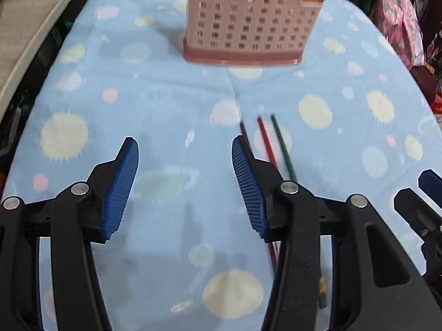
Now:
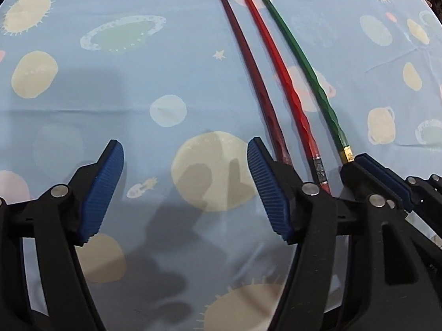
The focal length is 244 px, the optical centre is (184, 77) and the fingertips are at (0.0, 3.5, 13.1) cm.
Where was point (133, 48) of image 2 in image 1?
[172, 201]
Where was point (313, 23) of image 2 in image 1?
[321, 169]
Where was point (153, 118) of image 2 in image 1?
[188, 260]
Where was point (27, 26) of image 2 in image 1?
[66, 154]
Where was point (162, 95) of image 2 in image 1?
[196, 245]
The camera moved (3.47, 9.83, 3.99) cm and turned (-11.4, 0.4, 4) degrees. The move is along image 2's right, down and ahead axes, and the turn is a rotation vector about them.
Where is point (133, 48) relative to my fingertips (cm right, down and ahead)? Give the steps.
Same point in image 1: (172, 201)
Lens distortion: too large to triangulate
Estimated depth ~ 19.2 cm
Right of the camera = (x - centre x) * depth / focal length = (133 - 184) * 19.2 / 244 = -4.0 cm
Down from the camera = (y - centre y) * depth / focal length = (48 - 77) * 19.2 / 244 = -2.3 cm
From the fingertips = (right, down, depth) - fingertips = (-4.0, -2.3, 19.2) - (0.0, 3.5, 13.1) = (-4.0, -5.8, 6.1) cm
Between the fingers? no
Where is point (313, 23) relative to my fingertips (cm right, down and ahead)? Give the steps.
Same point in image 1: (321, 169)
Lens distortion: too large to triangulate
Estimated depth ~ 20.9 cm
Right of the camera ~ 12.6 cm
Down from the camera ~ -5.2 cm
From the fingertips = (right, down, depth) - fingertips = (12.6, -5.2, 20.9) - (0.0, 3.5, 13.1) = (12.6, -8.7, 7.8) cm
Between the fingers? no
